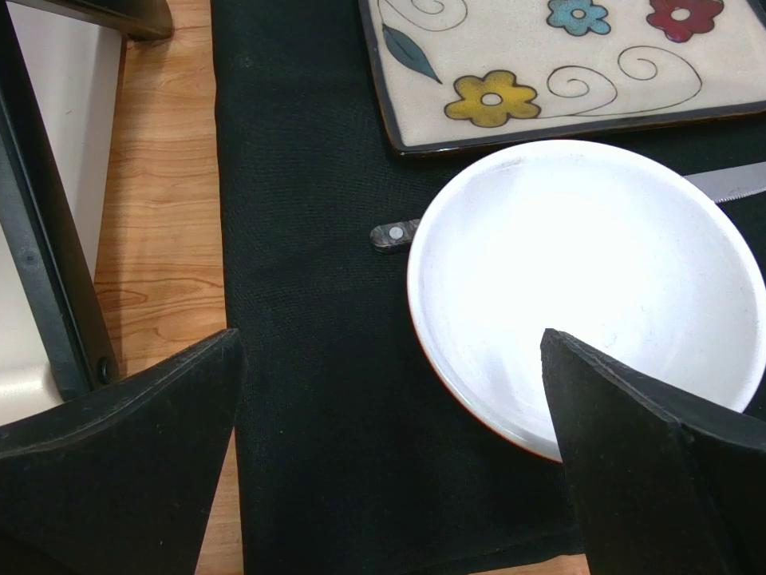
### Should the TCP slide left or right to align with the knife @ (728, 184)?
Looks like right.

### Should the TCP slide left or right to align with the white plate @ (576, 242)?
Looks like right.

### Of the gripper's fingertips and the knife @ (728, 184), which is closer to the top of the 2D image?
The knife @ (728, 184) is nearer the top of the 2D image than the gripper's fingertips.

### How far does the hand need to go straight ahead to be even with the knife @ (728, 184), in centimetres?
11.5 cm more.

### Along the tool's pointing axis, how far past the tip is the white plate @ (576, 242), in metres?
0.062 m from the fingertips.

